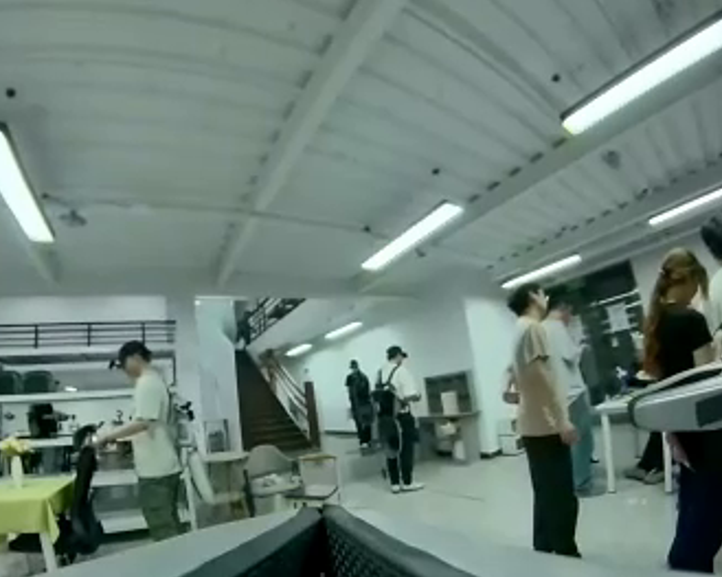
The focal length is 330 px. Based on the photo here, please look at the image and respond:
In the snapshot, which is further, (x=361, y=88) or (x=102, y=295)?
(x=102, y=295)

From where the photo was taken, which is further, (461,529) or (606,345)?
(606,345)

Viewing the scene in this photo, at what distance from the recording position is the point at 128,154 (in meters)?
1.895

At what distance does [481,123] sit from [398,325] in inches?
150.19

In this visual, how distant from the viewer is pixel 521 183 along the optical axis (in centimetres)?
298.6

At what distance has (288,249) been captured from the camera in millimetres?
3765

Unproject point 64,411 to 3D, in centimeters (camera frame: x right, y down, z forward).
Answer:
(-318.8, 122.9, 258.3)

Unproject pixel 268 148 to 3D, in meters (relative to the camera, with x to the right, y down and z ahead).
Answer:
(-0.621, -1.005, 2.247)

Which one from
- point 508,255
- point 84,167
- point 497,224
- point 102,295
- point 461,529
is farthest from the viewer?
point 508,255

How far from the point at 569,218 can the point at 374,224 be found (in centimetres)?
257.4

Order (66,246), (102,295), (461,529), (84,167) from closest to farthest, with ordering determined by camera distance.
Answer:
(84,167) < (461,529) < (66,246) < (102,295)

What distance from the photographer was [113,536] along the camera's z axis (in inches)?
80.10

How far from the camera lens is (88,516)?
4.349 ft

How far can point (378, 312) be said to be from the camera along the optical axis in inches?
230.12

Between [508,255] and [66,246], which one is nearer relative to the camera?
[66,246]

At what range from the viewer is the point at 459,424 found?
4464 mm

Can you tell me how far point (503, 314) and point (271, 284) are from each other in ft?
12.282

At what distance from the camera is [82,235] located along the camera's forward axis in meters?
2.504

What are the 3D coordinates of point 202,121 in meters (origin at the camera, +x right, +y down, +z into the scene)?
(-0.945, -1.077, 1.876)

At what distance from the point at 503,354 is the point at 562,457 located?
3952mm

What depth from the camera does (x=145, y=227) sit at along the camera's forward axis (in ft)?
8.869

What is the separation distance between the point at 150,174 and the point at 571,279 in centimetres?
655.2

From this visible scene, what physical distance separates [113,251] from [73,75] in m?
2.104
